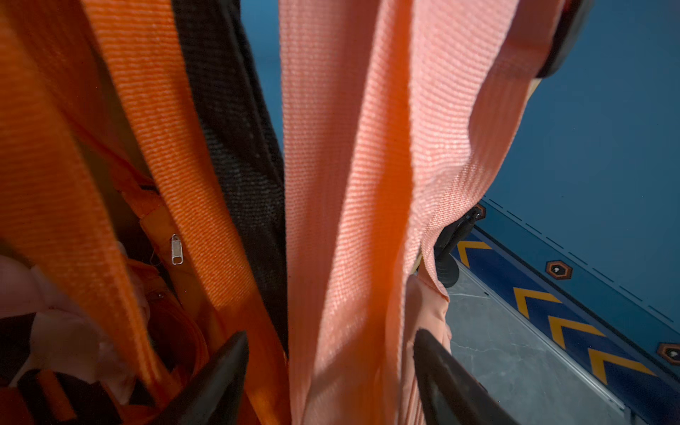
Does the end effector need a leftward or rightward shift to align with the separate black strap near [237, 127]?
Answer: Left
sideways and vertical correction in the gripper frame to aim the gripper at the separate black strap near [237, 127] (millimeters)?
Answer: 27 millimeters to the left, 77 millimeters up
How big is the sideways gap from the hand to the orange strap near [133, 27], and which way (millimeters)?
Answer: 47 millimeters to the left
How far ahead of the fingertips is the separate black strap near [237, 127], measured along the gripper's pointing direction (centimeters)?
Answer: 0.7 centimeters
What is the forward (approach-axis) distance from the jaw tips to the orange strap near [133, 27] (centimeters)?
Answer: 0.6 centimeters
